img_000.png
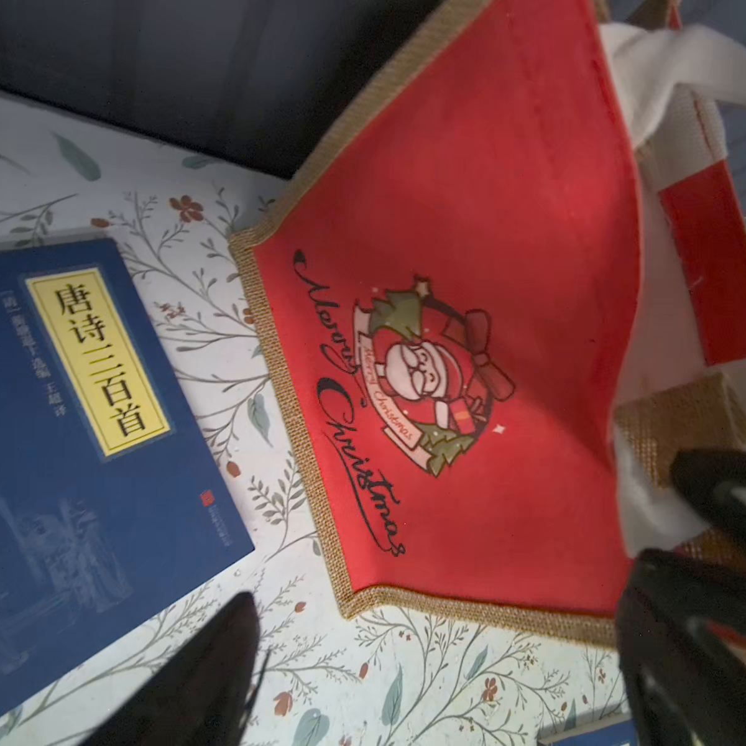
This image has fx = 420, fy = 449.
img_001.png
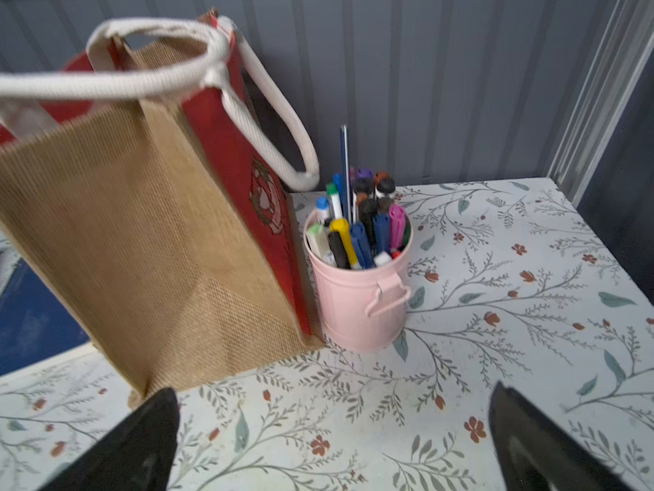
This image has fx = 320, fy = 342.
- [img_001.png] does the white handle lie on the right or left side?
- Left.
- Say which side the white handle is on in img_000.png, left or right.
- Right.
